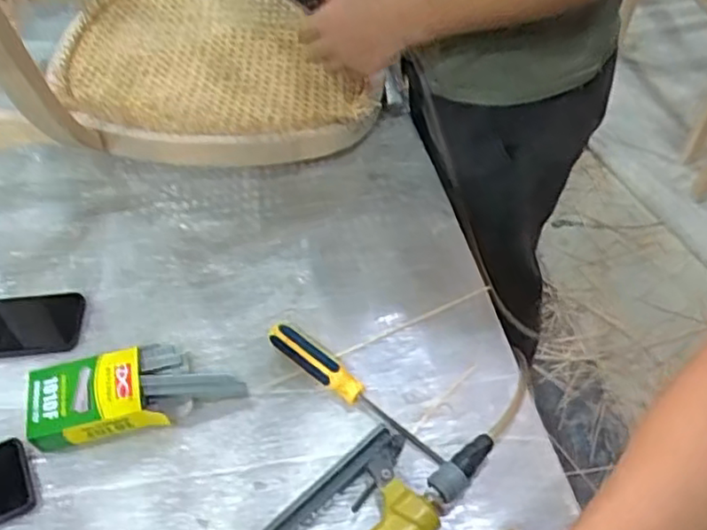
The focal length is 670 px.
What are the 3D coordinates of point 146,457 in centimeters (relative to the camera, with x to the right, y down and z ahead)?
(-19.8, 18.5, 64.5)

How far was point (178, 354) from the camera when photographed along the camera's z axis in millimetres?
687

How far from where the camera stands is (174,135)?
76.0 cm

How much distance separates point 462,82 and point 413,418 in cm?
36.2

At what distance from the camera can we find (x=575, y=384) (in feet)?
4.815

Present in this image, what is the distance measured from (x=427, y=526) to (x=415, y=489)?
0.044 m

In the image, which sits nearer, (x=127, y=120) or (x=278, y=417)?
(x=278, y=417)

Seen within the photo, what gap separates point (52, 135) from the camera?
69.9cm

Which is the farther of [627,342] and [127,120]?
[627,342]

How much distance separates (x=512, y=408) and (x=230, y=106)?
484mm

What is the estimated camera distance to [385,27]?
0.636 meters

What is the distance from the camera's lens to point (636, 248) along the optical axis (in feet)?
5.561

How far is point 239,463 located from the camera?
639 millimetres

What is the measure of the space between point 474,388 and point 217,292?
299 millimetres

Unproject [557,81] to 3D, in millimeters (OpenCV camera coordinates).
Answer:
(224, -201, 737)

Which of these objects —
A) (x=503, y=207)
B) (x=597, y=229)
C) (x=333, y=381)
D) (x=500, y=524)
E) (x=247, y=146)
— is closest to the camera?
(x=500, y=524)

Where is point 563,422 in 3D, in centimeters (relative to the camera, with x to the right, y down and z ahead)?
(44.4, 33.3, 142.1)

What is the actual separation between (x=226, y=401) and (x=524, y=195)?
44.9cm

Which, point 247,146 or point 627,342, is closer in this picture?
point 247,146

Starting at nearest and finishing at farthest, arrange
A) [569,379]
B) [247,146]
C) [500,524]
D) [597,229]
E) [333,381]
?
1. [500,524]
2. [333,381]
3. [247,146]
4. [569,379]
5. [597,229]

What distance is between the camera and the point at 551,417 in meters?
1.427

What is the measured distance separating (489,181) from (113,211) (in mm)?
464

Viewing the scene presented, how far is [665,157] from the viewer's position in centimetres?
182.0
